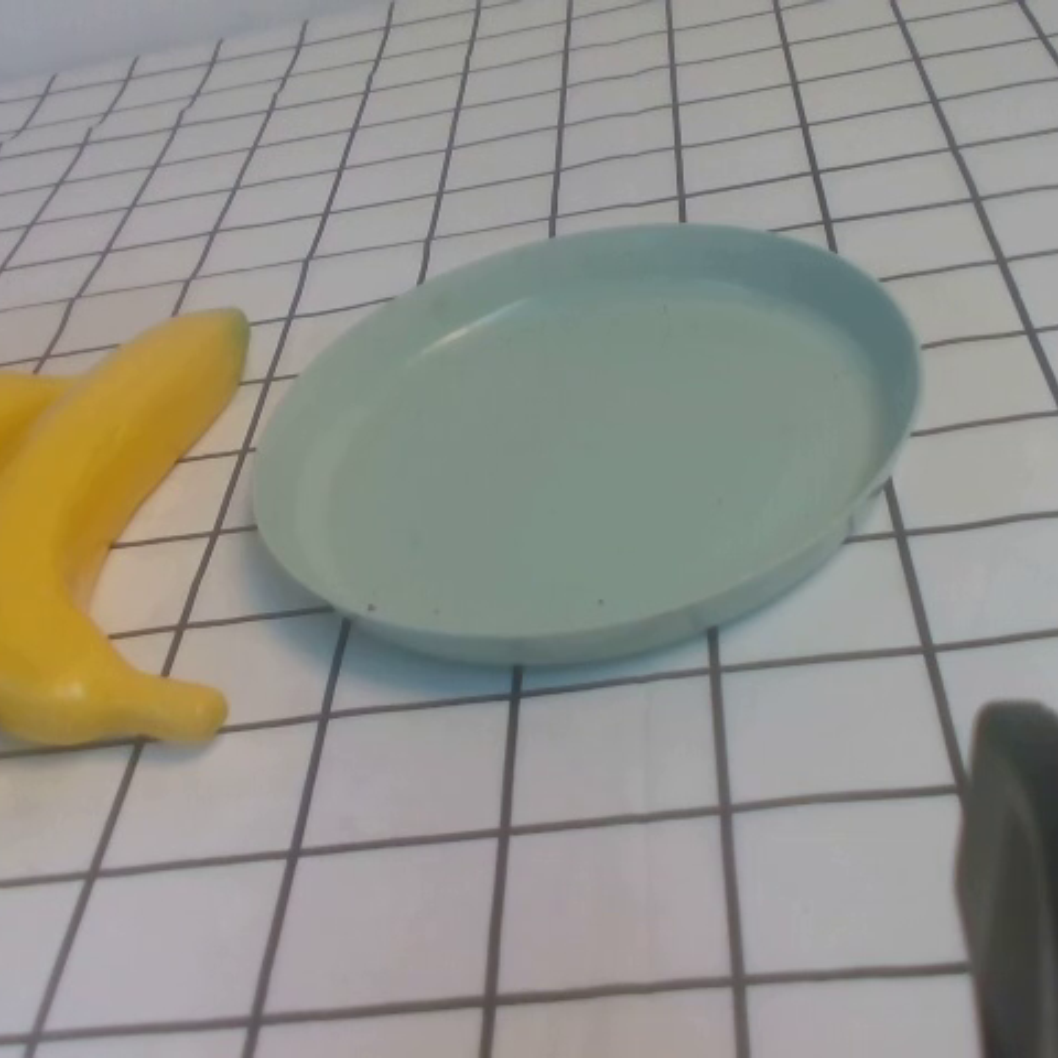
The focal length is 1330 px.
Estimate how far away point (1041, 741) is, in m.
0.104
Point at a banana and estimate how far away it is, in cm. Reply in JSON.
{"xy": [40, 671], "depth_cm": 33.8}
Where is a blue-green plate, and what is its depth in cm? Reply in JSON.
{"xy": [589, 446], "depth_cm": 40.5}
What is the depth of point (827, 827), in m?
0.289
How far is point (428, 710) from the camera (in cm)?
34.1
